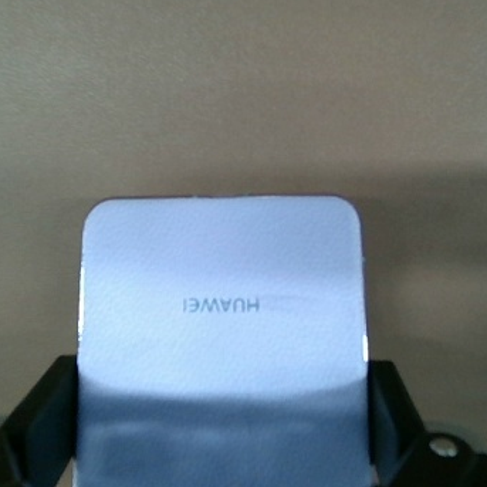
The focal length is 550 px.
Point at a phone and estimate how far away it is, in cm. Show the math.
Position in the image: (225, 340)
Edge pixels: (78, 357), (367, 357)
Size in pixels = 367 − 78 = 289 px
Real size ≈ 7.3 cm
Depth = focal length × real size / size in pixels = 550 × 7.3 / 289 = 13.9 cm
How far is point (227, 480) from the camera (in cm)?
13.4
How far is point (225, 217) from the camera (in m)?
0.15
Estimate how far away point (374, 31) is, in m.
0.17
